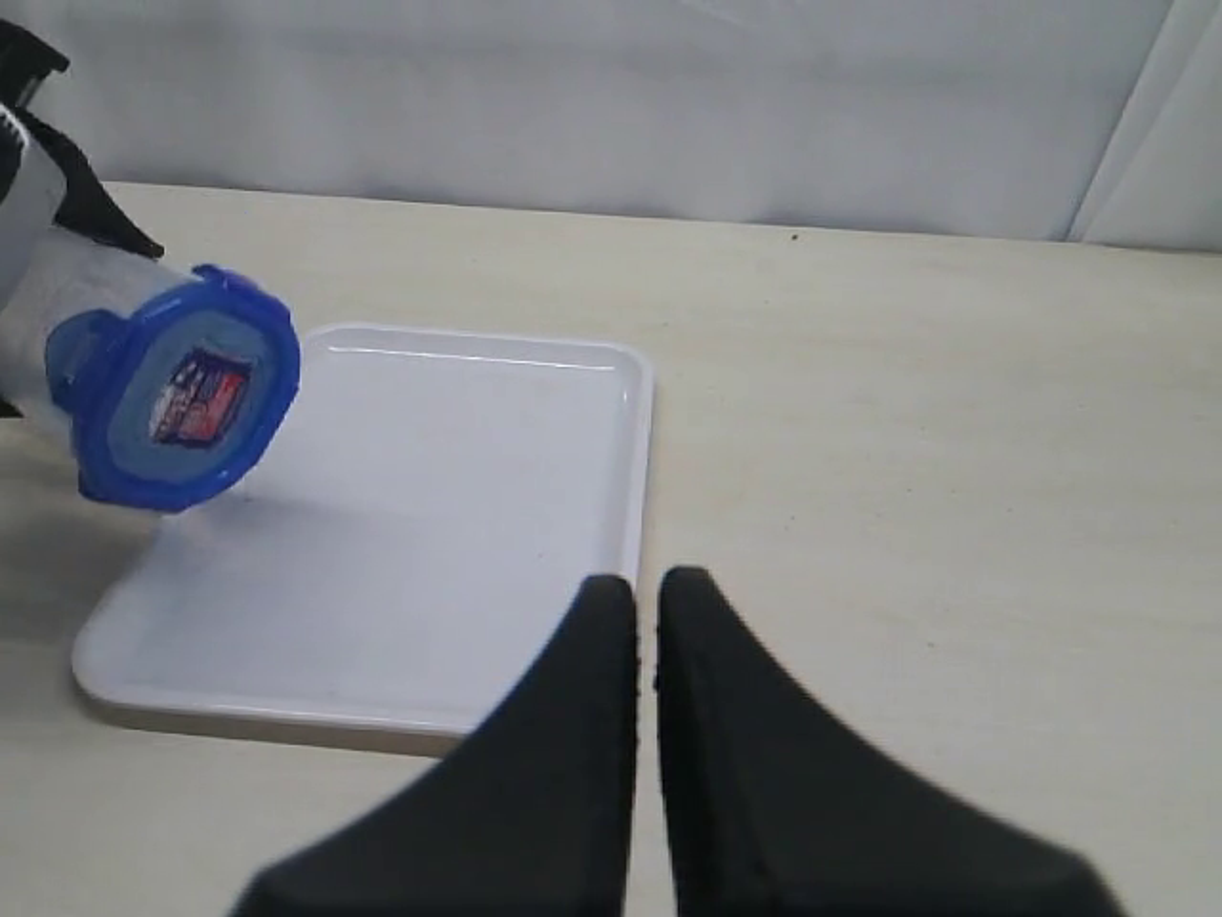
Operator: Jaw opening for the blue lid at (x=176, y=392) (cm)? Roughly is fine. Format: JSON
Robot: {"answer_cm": 8}
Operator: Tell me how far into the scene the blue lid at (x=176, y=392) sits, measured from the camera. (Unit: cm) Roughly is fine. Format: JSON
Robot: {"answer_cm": 31}
